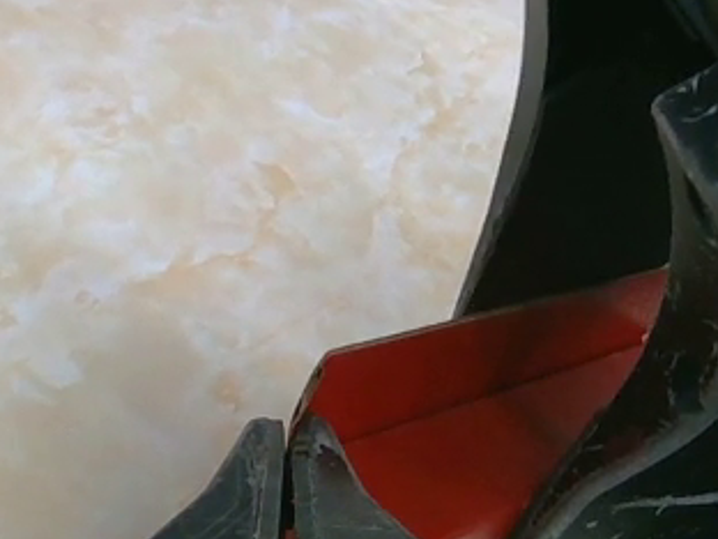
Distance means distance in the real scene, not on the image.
Tell me how far it is between the spot at (551, 201) and the spot at (88, 190). Answer: Just about 8.0 in.
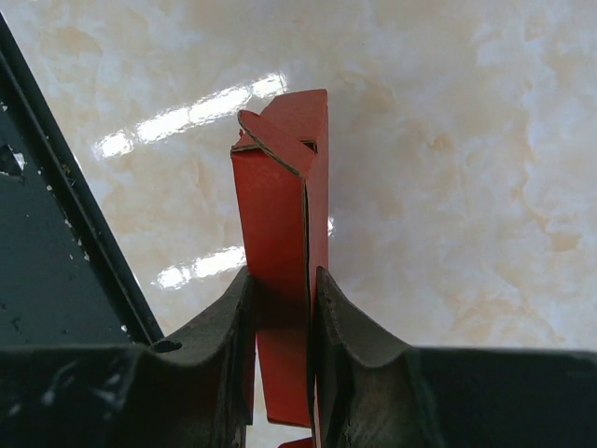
Tell me how far it is between the spot at (478, 306) and the spot at (404, 149). Answer: Just about 4.9 in.
